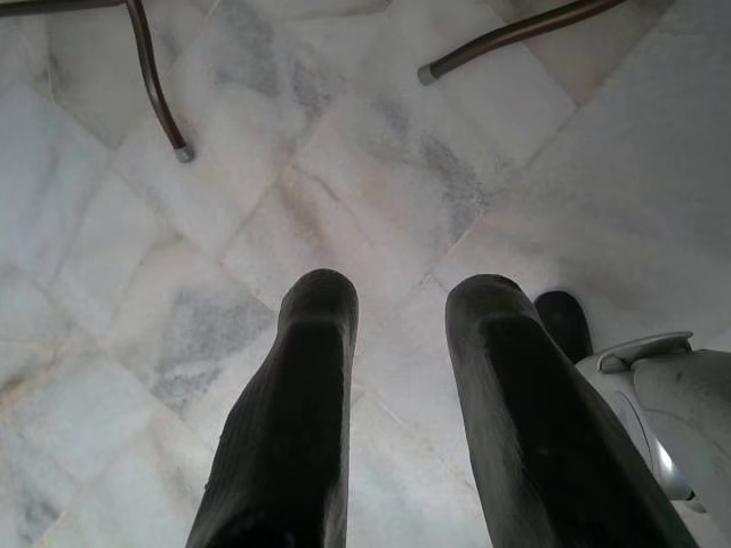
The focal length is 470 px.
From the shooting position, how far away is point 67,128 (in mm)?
808

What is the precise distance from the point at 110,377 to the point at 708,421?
81.8cm

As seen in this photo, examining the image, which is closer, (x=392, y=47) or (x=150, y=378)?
(x=392, y=47)

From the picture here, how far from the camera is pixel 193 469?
74.1 cm

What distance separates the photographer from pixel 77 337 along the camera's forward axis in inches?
31.30

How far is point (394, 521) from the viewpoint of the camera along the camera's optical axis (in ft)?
2.197

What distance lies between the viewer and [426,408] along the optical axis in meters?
0.654

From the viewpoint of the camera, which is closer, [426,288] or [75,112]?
[426,288]

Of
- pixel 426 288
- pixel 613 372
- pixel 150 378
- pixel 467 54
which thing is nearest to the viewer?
pixel 613 372

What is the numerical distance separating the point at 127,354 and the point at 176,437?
158mm

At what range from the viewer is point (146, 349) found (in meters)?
0.758

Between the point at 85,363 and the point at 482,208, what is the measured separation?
693mm

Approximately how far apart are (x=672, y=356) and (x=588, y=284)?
33.1 cm

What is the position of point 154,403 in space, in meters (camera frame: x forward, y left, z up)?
(0.756, 0.345, -0.209)

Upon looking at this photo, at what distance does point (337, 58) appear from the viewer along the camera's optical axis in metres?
0.680

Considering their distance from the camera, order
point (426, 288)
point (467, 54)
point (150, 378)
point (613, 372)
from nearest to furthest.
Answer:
1. point (613, 372)
2. point (467, 54)
3. point (426, 288)
4. point (150, 378)

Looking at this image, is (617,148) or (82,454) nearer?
(617,148)

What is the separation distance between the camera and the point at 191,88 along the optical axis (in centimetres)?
73.7

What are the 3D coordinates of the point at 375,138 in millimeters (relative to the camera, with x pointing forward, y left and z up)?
(665, -8, 190)

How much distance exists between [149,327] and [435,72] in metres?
0.580

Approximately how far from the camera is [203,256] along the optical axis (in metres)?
0.729

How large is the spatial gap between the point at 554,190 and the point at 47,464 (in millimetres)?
933

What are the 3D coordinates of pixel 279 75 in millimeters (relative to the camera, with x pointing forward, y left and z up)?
(701, 134, 295)
